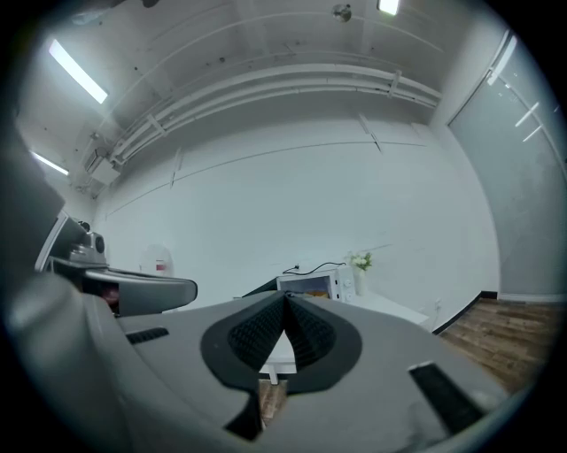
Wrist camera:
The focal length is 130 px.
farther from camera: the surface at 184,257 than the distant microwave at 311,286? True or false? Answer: True.
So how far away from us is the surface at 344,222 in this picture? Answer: It's 112.4 cm away.
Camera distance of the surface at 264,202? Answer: Looks like 128.0 cm.
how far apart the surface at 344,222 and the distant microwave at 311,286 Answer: Somewhere around 61.3 cm.
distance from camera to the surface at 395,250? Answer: About 98.6 cm.
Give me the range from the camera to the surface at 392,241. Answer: The depth is 101.2 cm.
